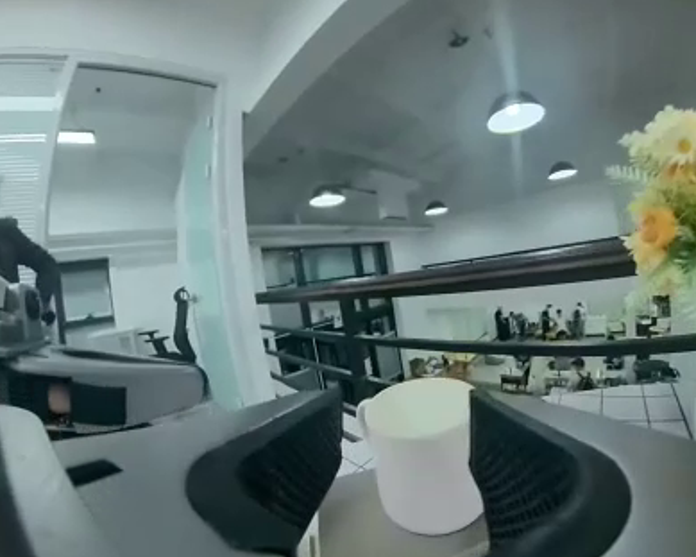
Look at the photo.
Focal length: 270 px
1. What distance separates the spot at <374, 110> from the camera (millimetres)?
It's about 3206 mm away.
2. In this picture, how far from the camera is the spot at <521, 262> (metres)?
Approximately 0.539 m.
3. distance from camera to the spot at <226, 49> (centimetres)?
Its depth is about 148.1 cm.
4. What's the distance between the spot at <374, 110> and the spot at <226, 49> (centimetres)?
220.8 cm
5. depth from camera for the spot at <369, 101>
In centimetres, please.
The depth is 300.9 cm.
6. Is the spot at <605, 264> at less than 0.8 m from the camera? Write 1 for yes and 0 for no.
1
